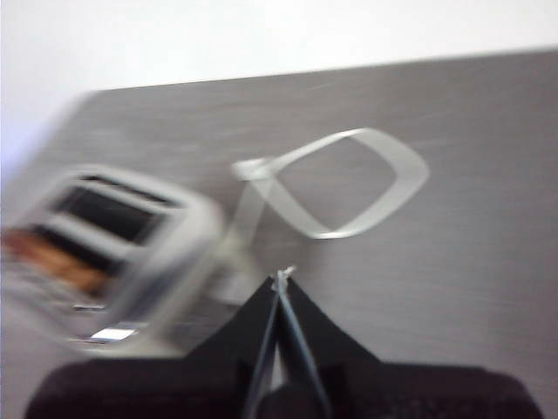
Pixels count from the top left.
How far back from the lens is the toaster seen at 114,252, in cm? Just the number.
36.4
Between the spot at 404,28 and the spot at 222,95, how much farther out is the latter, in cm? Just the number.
17.3
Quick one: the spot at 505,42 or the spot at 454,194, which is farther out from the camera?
spot at 505,42
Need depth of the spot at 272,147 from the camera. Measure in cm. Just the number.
66.2
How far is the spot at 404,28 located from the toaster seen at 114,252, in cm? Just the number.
55.9
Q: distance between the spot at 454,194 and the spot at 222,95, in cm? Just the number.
51.9
